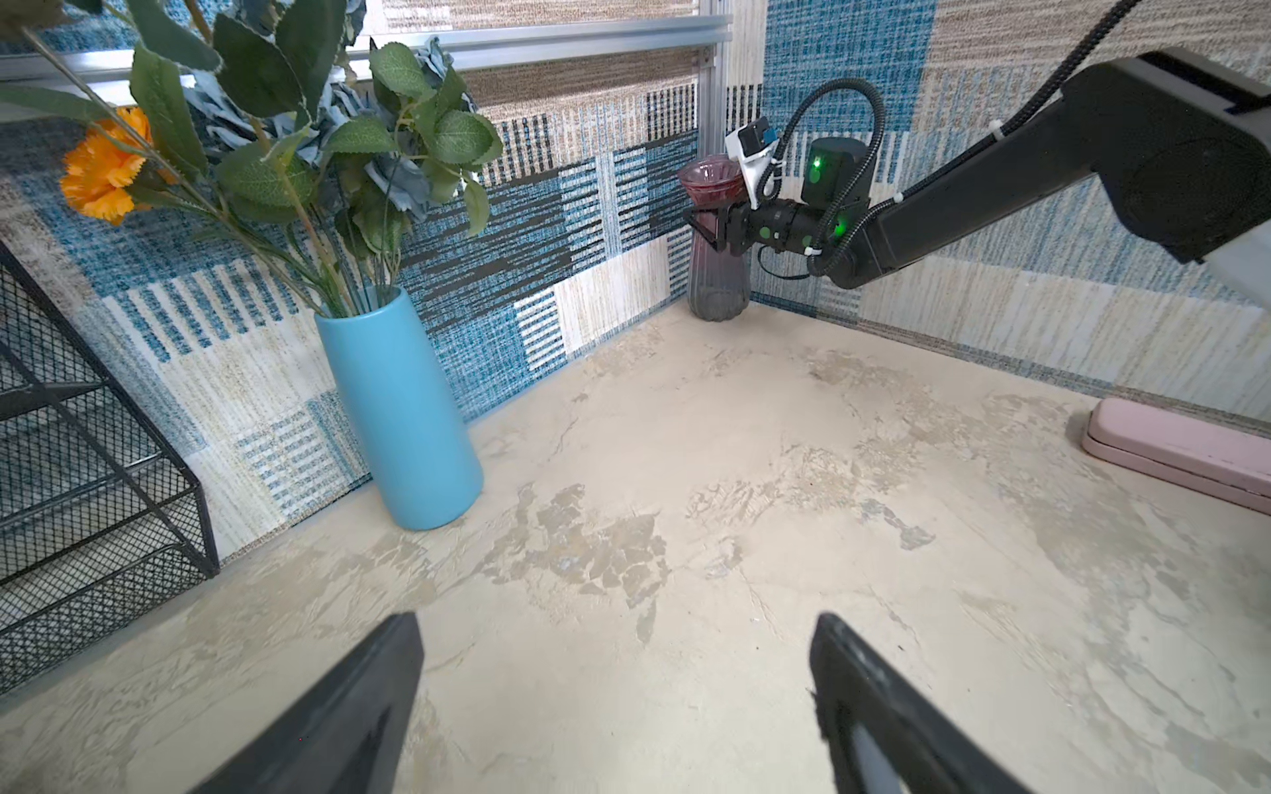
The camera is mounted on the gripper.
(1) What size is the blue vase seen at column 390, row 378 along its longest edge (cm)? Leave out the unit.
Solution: 20.7
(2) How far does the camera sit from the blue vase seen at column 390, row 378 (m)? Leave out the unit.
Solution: 0.367
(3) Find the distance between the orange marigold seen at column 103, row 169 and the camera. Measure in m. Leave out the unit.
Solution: 0.276
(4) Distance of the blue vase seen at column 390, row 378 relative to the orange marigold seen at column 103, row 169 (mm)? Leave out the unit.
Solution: 203
